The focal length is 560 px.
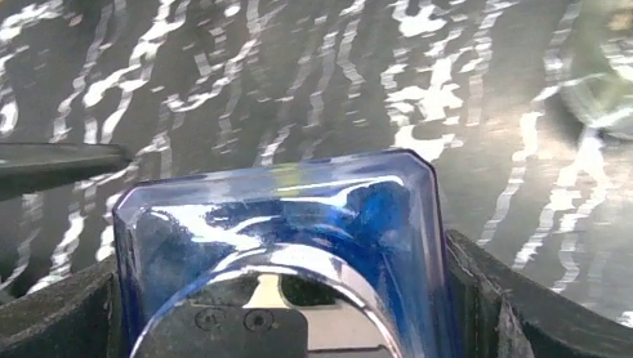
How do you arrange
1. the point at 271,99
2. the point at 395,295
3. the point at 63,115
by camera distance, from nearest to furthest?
the point at 395,295 → the point at 271,99 → the point at 63,115

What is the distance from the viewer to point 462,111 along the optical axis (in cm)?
35.5

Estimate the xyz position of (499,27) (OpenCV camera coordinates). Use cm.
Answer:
(11.6, -9.6, 34.9)

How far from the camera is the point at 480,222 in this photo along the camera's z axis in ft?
1.146

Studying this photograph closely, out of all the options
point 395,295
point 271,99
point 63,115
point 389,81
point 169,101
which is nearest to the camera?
point 395,295

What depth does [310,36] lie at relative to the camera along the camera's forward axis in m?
0.390

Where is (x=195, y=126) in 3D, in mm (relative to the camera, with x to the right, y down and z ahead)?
(-89, -39, 417)

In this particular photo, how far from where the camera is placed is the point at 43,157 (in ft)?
0.556

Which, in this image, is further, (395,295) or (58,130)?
(58,130)

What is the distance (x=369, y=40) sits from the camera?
1.234 feet

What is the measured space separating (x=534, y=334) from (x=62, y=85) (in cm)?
46.0

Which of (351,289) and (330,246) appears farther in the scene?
(330,246)

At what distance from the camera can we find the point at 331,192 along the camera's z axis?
0.365ft

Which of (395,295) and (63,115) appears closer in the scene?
(395,295)

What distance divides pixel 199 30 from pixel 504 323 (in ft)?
1.244

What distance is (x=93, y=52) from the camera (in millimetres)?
449

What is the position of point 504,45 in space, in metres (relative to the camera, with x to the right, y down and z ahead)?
(0.119, -0.084, 0.347)

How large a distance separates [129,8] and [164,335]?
404mm

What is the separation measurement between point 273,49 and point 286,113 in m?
0.048

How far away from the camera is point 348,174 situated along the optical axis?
113mm

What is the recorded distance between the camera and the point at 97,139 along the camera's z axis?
0.446 meters

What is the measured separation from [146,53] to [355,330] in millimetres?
391

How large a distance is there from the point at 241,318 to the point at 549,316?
0.047 m
